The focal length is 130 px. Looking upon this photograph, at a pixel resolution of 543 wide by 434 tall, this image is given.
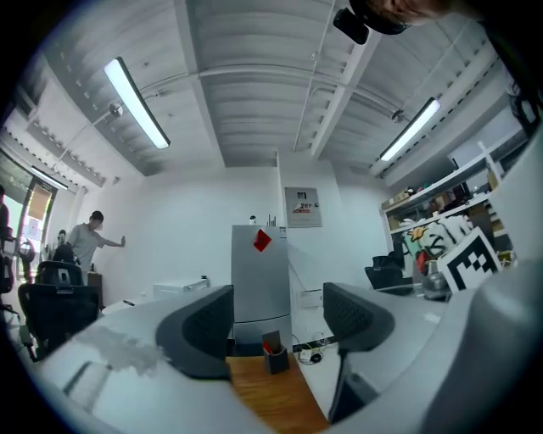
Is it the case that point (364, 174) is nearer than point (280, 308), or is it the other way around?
point (280, 308)

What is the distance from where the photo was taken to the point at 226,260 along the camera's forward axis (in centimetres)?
150.8

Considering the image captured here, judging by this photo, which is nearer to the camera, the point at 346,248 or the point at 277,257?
the point at 277,257

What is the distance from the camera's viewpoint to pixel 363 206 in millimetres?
1970

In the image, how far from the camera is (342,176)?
209.5 centimetres

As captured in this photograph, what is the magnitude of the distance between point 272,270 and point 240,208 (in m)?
1.002

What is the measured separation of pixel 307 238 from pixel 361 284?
116.2 centimetres

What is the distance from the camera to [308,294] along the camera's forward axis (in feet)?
4.286

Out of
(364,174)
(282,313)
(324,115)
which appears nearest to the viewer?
(282,313)

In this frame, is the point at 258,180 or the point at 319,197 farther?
the point at 258,180

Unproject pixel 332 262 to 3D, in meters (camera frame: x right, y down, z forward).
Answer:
(0.711, 0.525, 1.455)

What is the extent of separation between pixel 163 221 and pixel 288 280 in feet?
6.275

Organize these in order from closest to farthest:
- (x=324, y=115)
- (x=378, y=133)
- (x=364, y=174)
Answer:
(x=324, y=115), (x=378, y=133), (x=364, y=174)

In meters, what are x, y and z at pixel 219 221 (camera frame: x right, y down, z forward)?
(-0.740, 0.026, 1.645)

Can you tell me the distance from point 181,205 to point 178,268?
902 mm

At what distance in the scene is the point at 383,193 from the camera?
7.080 feet

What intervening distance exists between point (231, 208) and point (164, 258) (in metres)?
1.203

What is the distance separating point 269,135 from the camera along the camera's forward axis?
162.3 centimetres

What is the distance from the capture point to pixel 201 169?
1.875m

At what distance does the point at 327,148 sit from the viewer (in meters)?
1.872

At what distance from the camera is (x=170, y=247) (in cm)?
147.1

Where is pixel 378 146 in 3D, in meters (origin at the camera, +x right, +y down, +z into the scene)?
(1.825, -1.290, 1.686)

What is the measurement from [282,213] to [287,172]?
609 millimetres
